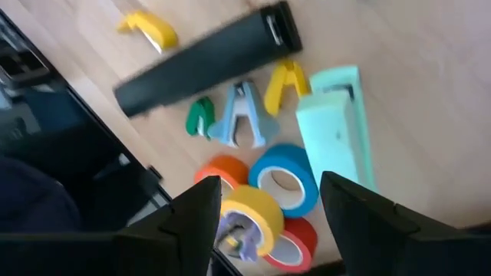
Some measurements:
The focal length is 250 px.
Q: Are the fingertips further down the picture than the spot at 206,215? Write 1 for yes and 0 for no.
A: 0
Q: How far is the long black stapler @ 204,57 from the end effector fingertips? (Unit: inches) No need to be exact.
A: 4 inches
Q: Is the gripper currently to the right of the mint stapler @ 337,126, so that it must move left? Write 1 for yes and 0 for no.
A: 0
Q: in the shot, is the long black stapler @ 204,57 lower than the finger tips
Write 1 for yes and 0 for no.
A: 0
